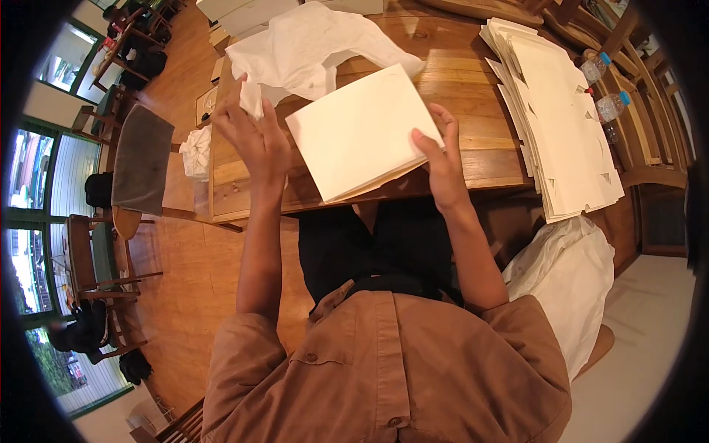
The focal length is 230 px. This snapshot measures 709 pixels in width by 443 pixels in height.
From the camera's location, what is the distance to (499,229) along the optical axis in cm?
58.9

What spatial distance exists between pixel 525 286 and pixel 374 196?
1.328 feet

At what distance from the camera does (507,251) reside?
0.565 m

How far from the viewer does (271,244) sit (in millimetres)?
311

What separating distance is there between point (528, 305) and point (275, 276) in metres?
0.416

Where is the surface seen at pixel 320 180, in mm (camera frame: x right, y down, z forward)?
(-41, -46, 267)

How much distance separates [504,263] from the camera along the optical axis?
1.838 feet

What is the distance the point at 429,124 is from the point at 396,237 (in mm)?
382

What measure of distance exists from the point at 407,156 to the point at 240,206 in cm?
29.1

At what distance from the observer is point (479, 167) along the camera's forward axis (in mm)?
330

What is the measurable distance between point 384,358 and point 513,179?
0.346 metres

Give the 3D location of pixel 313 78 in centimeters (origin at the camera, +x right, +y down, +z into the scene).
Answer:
(-5.7, -19.2, 26.5)

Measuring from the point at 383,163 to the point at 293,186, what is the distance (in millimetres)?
171

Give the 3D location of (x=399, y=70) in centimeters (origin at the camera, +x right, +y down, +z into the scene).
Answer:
(5.4, -17.9, 22.9)

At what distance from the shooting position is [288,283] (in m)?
1.134

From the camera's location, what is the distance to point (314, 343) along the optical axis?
263 millimetres

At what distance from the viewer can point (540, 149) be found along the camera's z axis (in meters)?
0.280

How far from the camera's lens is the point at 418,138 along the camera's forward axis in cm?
24.0
